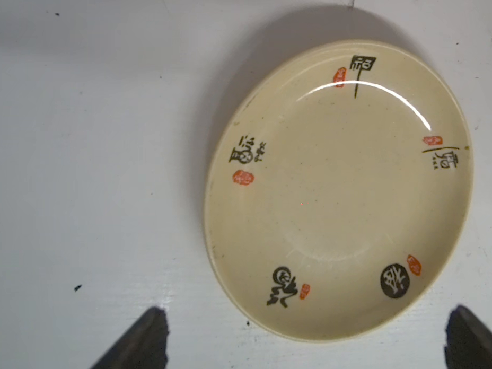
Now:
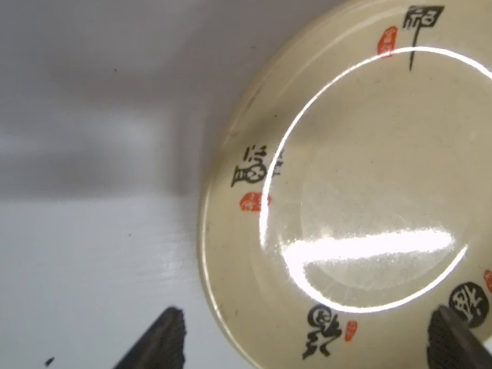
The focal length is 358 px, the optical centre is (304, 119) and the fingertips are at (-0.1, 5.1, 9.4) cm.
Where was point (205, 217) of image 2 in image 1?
[209, 181]
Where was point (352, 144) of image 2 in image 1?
[313, 145]
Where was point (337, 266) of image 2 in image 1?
[297, 238]
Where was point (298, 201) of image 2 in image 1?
[273, 182]
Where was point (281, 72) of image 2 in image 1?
[269, 87]
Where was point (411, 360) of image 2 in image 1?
[350, 317]
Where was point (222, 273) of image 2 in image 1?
[217, 226]
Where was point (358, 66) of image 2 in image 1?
[320, 88]
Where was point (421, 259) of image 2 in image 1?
[360, 240]
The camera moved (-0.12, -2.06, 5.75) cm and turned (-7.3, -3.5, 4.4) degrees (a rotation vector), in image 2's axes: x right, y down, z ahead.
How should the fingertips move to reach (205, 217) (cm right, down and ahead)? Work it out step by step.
In image 1: (209, 181)
Lens distortion: small
With the camera's turn undone = (209, 181) rotated by (7.3, 3.5, -4.4) degrees = (236, 140)
Parallax in y = 140 − 217 = -77 px
Pixels from centre = 140 − 119 = 21 px
Depth = (focal length × move down − pixels from centre × move ahead) / parallax = (358 × (-2.06) − 21 × 5.75) / (-77) = (-737.48 − 120.75) / (-77) = -858.23 / (-77) = 11.1 cm
Right of the camera ≈ -3.1 cm
Down from the camera ≈ 2.8 cm
Offset = (right, down, depth) − fingertips = (-3.1, 2.8, 11.1) − (-0.1, 5.1, 9.4) = (-3.0, -2.3, 1.7) cm
Between the fingers? no
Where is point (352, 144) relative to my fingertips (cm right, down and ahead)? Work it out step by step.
In image 1: (313, 145)
Lens distortion: small
With the camera's turn undone = (313, 145) rotated by (7.3, 3.5, -4.4) degrees = (335, 98)
Parallax in y = 98 − 144 = -46 px
Pixels from centre = 98 − 119 = -21 px
Depth = (focal length × move down − pixels from centre × move ahead) / parallax = (358 × (-2.06) − (-21) × 5.75) / (-46) = (-737.48 − (-120.75)) / (-46) = -616.73 / (-46) = 13.4 cm
Right of the camera = (x − centre x) × depth / focal length = (352 − 304) × 13.4 / 358 = 1.8 cm
Down from the camera = (y − centre y) × depth / focal length = (144 − 119) × 13.4 / 358 = 0.9 cm
Offset = (right, down, depth) − fingertips = (1.8, 0.9, 13.4) − (-0.1, 5.1, 9.4) = (1.9, -4.2, 4.0) cm
Between the fingers? no
